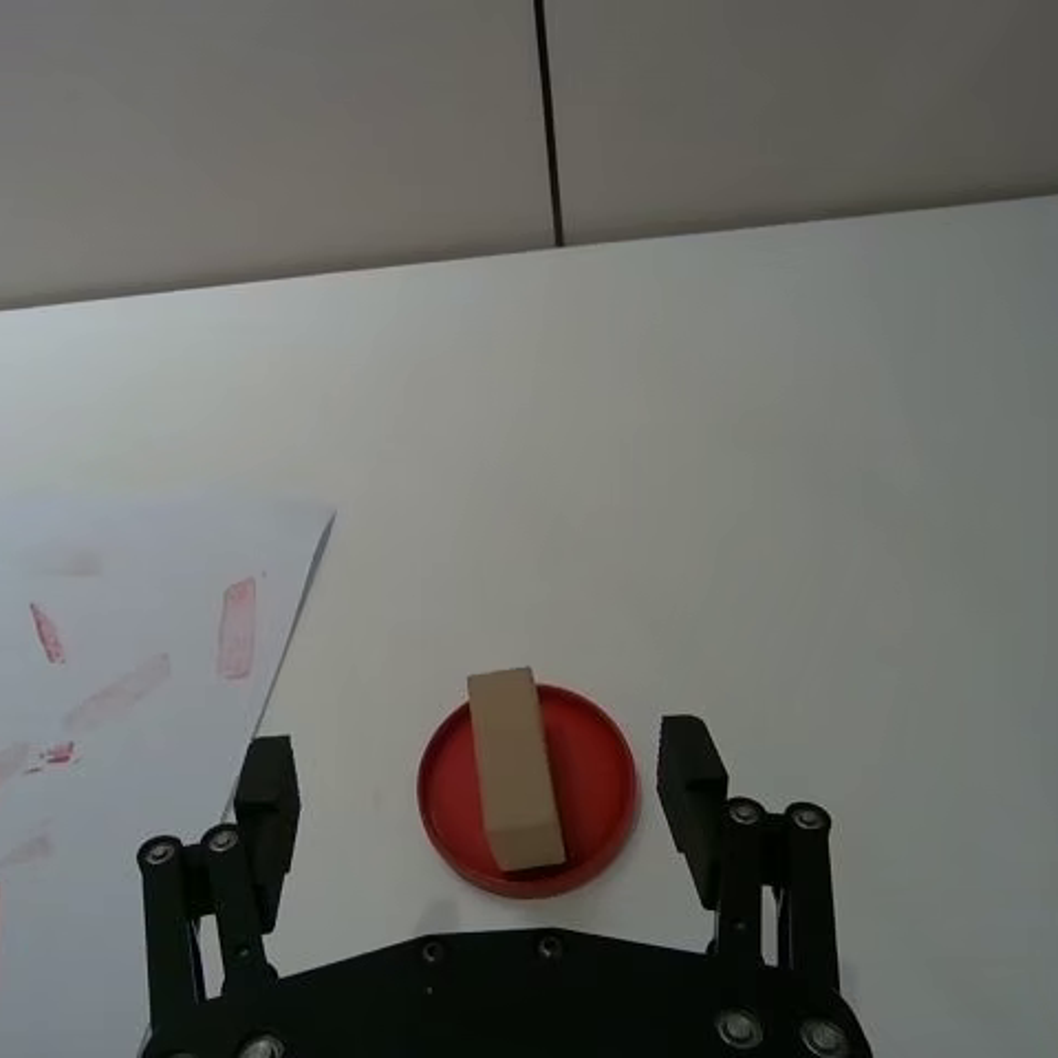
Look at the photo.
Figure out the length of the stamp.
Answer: 0.053 m
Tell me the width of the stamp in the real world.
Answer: 0.018 m
